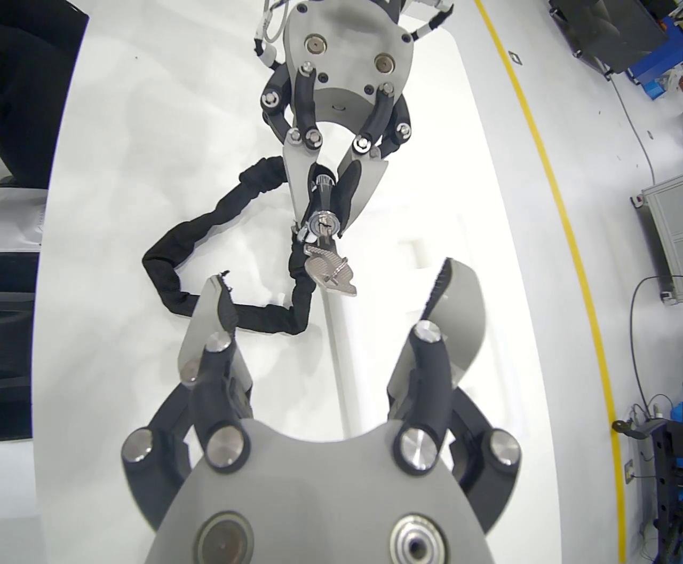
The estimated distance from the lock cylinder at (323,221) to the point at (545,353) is 158 cm.
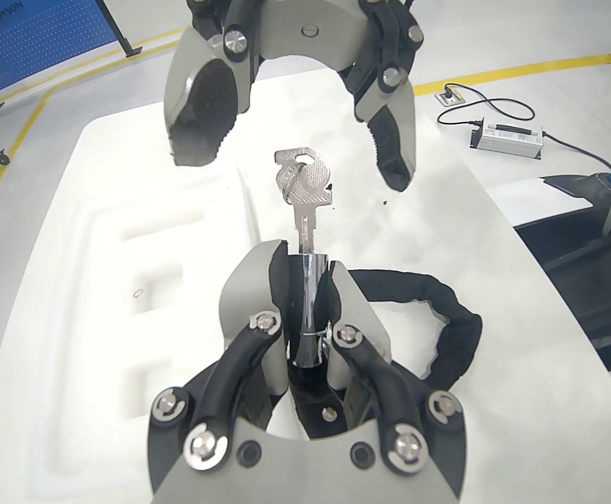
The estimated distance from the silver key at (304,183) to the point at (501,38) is 245 cm.
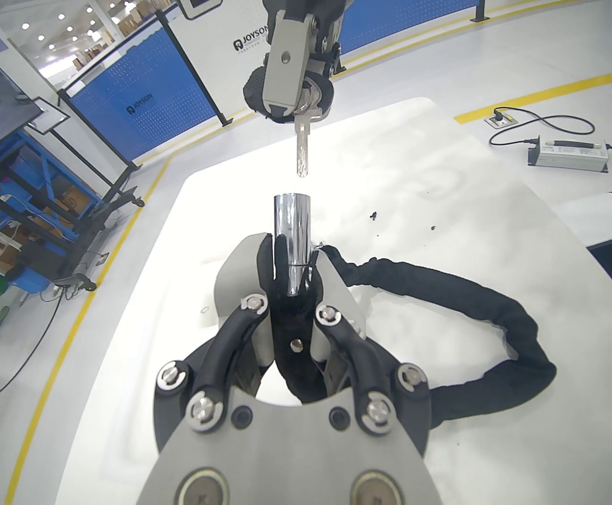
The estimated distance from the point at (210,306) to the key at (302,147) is 20 cm.
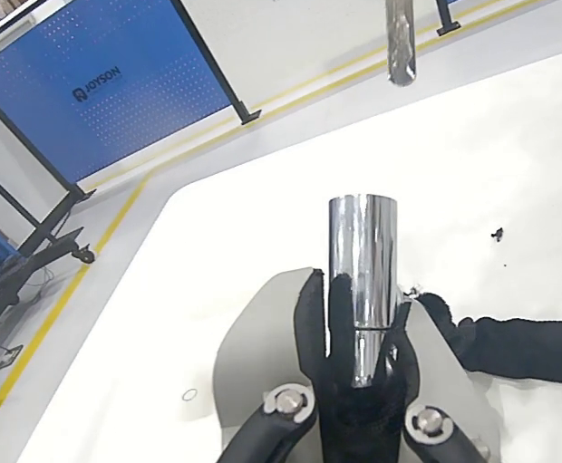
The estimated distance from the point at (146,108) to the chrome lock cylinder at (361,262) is 346 cm.
